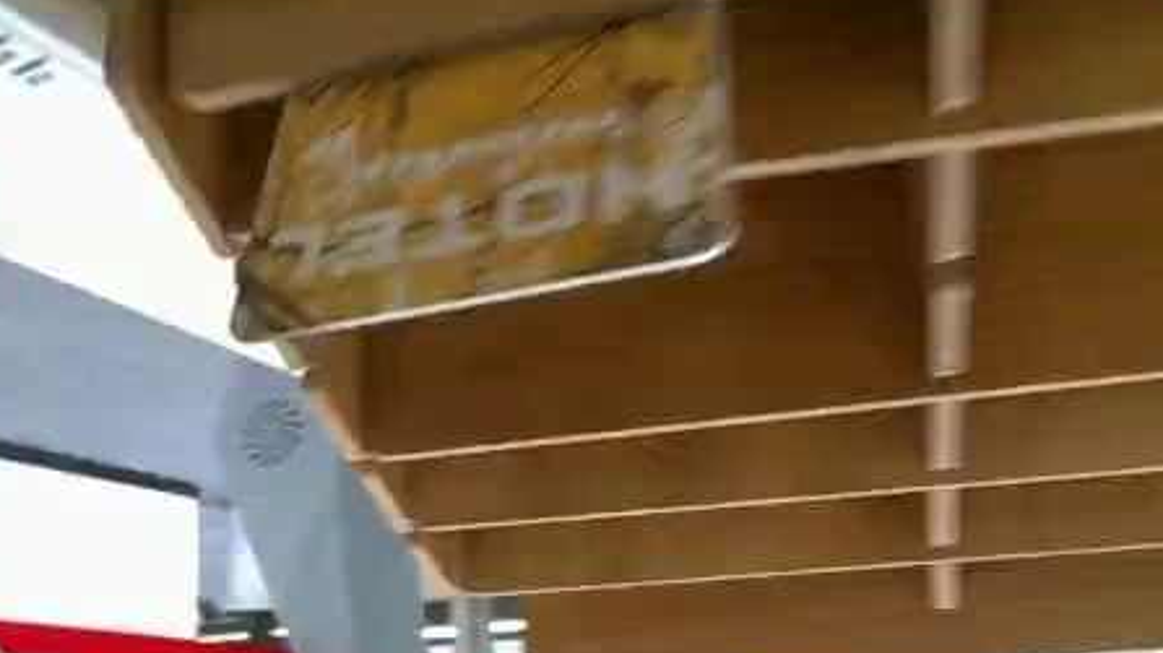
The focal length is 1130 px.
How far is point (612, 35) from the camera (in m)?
0.127
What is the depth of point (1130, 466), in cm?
18.7
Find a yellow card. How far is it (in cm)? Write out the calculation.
Location: (500, 173)
Edges: (256, 214), (732, 127)
Span in the image = √((732 - 256)² + (214 - 127)²) = 484 px
Actual span ≈ 5.4 cm
Distance from the camera = focal length · actual span / span in the image = 1130 · 5.4 / 484 = 12.6 cm
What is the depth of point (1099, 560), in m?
0.231
